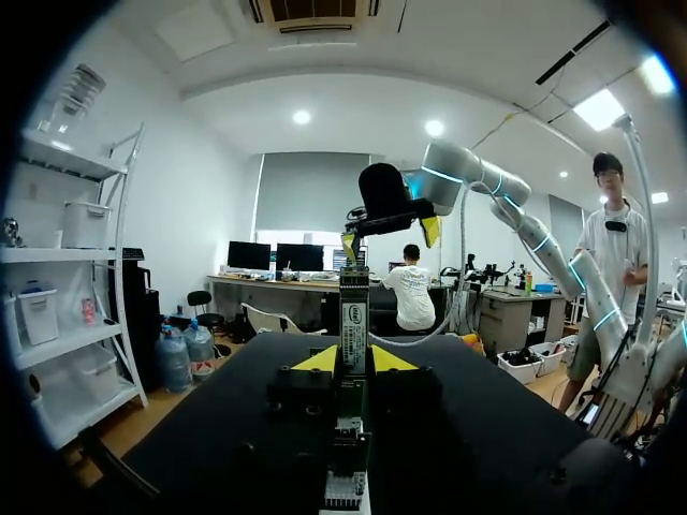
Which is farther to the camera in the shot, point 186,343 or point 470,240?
point 470,240

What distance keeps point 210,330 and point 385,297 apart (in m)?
2.07

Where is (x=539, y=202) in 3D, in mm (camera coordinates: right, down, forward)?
(3465, -1127, 3055)

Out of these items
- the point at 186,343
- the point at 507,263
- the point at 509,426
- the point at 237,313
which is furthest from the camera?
the point at 507,263

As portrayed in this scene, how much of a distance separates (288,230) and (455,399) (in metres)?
3.09

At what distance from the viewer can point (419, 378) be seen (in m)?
0.07

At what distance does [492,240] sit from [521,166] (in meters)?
1.26

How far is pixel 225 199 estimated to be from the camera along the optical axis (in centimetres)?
267.3

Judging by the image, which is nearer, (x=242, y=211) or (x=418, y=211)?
(x=418, y=211)

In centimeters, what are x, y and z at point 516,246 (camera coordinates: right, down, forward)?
(259.6, -25.9, 291.9)

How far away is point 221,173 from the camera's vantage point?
2456mm

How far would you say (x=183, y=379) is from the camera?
1107 mm

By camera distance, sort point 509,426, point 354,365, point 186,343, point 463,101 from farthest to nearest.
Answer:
1. point 463,101
2. point 186,343
3. point 509,426
4. point 354,365

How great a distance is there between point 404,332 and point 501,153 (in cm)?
259.4

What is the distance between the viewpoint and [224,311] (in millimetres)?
2713

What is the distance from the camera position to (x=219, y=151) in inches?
90.38

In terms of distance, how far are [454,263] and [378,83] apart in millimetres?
2544

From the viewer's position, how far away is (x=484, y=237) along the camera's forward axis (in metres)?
2.99

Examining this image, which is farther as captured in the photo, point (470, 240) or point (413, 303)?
point (470, 240)

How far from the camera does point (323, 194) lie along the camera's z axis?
3.08 m

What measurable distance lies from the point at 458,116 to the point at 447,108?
177 mm

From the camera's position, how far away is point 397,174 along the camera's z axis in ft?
1.05

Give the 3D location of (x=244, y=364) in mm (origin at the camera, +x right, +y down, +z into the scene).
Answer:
(-264, 245, 458)
